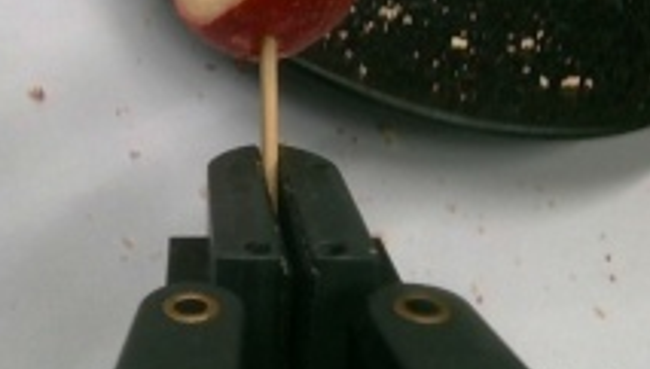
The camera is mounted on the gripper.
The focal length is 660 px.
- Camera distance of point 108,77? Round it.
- About 0.18 metres
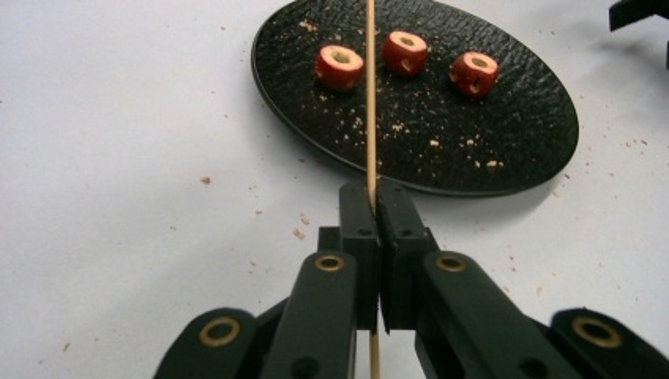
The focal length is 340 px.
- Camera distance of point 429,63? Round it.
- About 0.25 metres
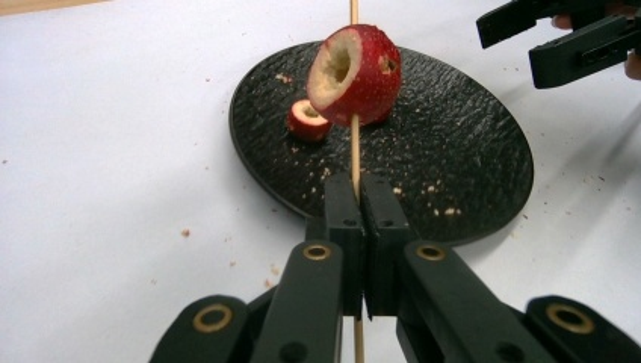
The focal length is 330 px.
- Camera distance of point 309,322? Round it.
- About 0.05 metres
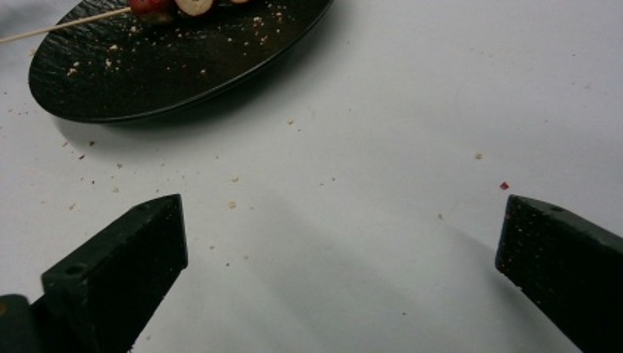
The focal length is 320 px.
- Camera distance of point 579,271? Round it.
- About 0.06 metres
